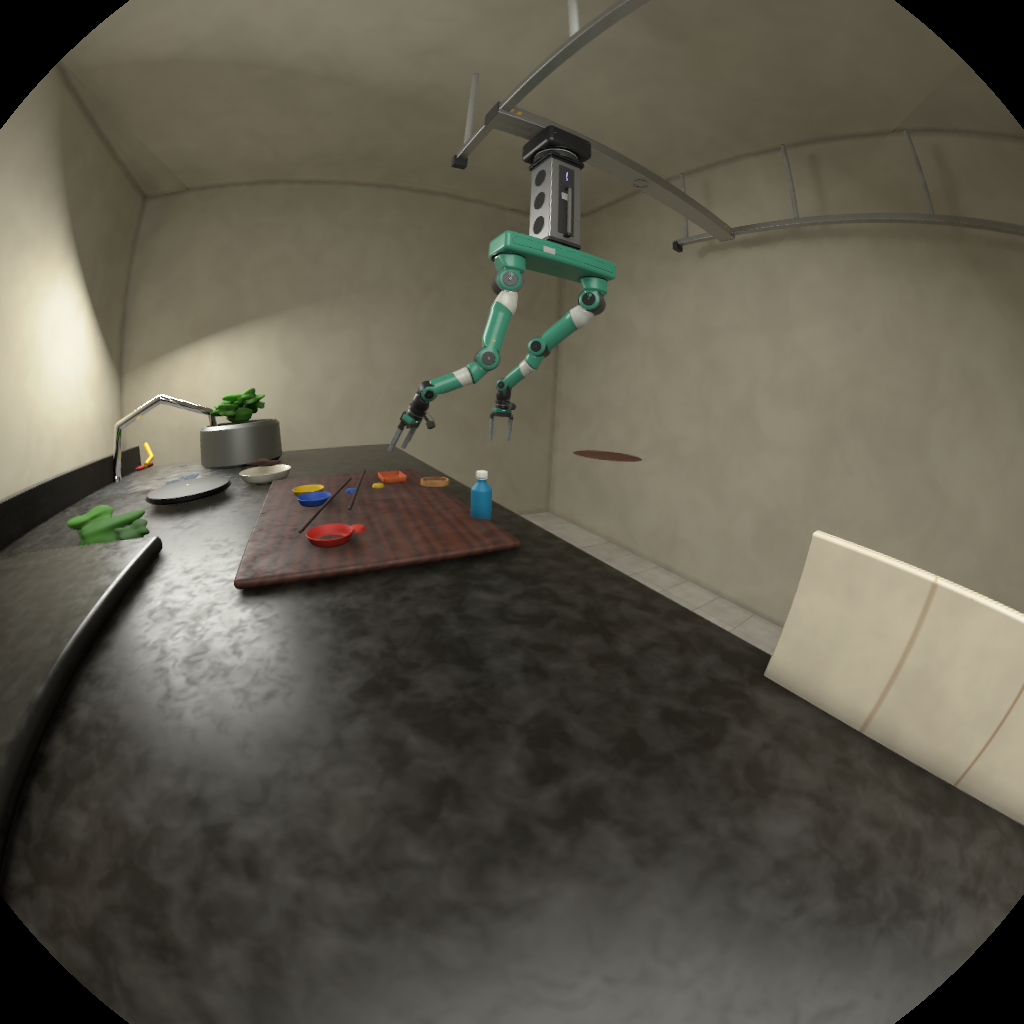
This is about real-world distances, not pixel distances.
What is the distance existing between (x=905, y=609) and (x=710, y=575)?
2.440m

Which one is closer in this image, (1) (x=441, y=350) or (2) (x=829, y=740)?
(2) (x=829, y=740)

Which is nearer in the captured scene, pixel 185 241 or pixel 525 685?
pixel 525 685

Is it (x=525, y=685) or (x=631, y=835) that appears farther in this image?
(x=525, y=685)

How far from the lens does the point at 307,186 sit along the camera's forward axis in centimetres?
208.7

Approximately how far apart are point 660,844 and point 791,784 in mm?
168

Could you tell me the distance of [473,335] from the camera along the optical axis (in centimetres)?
325.9

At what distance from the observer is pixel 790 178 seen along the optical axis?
1.182 meters

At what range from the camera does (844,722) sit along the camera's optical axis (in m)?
0.315

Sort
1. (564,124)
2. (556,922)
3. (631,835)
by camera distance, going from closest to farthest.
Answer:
(556,922)
(631,835)
(564,124)

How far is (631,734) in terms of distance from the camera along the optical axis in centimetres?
36.5

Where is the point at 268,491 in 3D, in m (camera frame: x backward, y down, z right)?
(-1.198, -0.074, -0.878)

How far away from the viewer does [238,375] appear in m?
2.375

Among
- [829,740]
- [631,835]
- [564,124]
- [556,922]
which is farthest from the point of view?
[564,124]

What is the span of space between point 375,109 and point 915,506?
3.859 metres

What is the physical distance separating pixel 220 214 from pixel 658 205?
358.8cm

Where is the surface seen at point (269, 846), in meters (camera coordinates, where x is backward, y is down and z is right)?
(-0.191, 0.284, -0.206)

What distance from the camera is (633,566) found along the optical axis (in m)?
2.887

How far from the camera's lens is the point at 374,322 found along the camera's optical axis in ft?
9.202

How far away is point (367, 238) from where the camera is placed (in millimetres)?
2522

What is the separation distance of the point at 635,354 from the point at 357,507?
263.5 centimetres

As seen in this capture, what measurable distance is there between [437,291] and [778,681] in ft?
11.536

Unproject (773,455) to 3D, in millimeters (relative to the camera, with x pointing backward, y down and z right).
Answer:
(-1965, -346, 1599)
